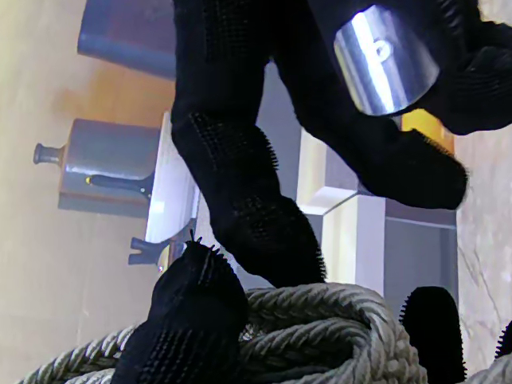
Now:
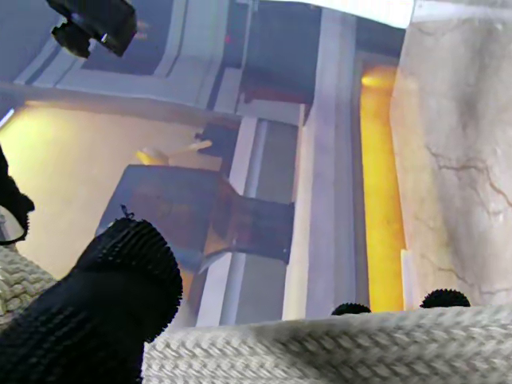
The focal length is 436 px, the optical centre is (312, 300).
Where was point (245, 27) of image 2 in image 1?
out of view
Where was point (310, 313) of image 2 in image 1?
hidden
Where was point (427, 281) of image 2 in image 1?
hidden
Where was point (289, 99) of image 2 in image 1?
out of view
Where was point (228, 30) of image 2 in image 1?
out of view
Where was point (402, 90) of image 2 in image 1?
out of view
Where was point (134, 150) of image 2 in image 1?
out of view
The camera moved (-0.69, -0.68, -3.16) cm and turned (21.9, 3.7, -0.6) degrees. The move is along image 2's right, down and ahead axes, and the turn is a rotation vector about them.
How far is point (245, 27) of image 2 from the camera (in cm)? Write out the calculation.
Match in image 1: out of view, so can't triangulate
Depth by eye: about 91.8 cm
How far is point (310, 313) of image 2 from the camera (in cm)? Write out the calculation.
Match in image 1: hidden, so can't triangulate
Depth by eye: about 55.8 cm
